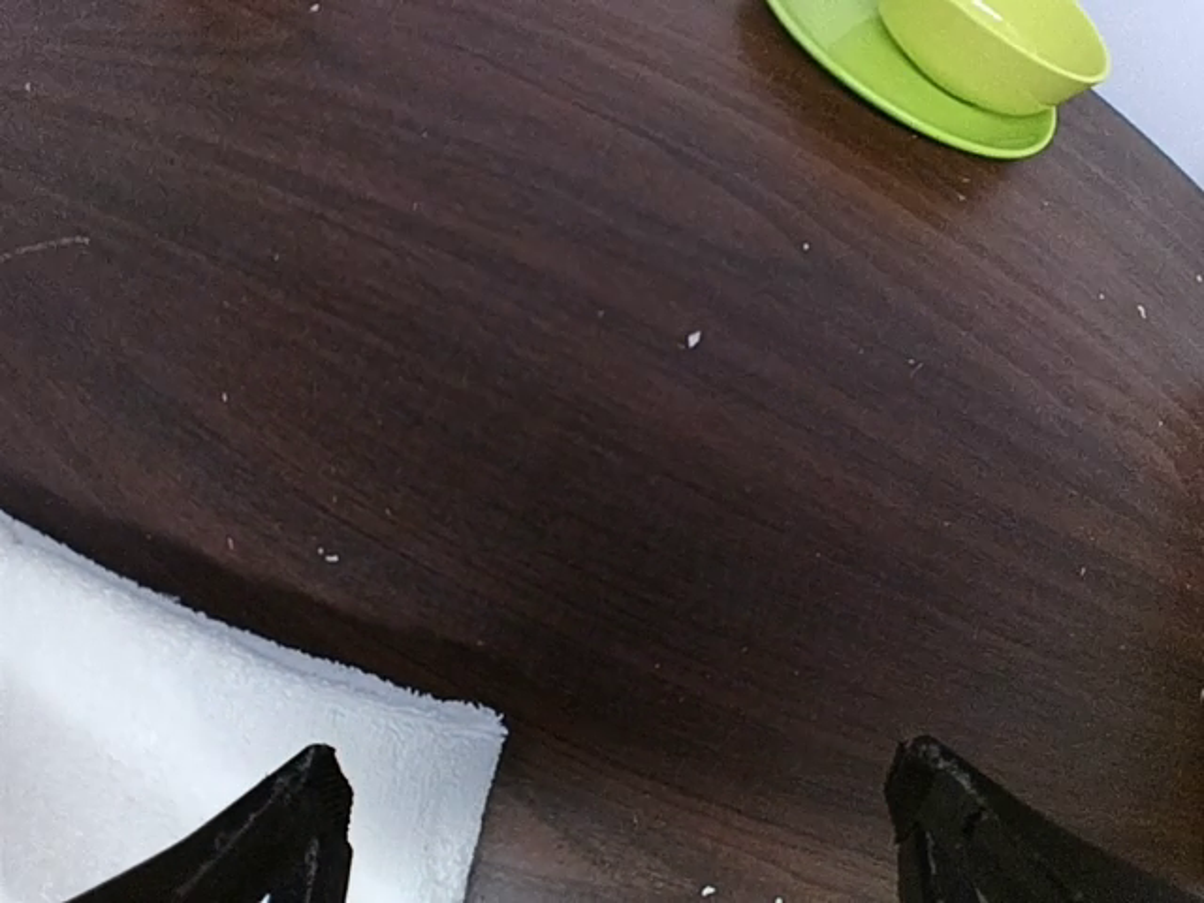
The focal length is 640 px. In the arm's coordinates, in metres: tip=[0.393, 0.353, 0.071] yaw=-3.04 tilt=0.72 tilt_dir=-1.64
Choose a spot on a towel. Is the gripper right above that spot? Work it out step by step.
Towel: at (147, 713)
Going straight down, the gripper lands at: (588, 736)
Offset right in the image ≈ -0.112 m
Offset up in the image ≈ -0.001 m
Image right, in the arm's axes = (cos(yaw), sin(yaw)) = (cos(-3.04), sin(-3.04)) = (-0.995, -0.101)
Image up, in the arm's axes = (-sin(yaw), cos(yaw)) = (0.101, -0.995)
Move = offset right * image right + offset up * image up = -0.112 * (-0.995, -0.101) + (-0.001) * (0.101, -0.995) = (0.111, 0.012) m
Goal = tip + move = (0.393, 0.353) + (0.111, 0.012) = (0.504, 0.365) m
Distance to move = sqrt(0.111^2 + 0.012^2) = 0.112 m
Lined up (within 0.02 m)? 0.112 >= 0.02, so no
